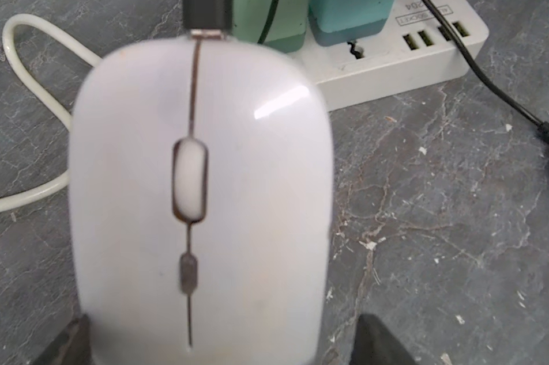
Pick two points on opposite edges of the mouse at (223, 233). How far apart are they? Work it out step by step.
Physical size ≈ 5.6 cm
Edges: (71, 233), (329, 233)
Size in pixels = 329 - 71 = 258 px
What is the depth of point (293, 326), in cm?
8.0
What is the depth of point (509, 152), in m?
0.22
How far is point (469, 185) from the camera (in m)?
0.21
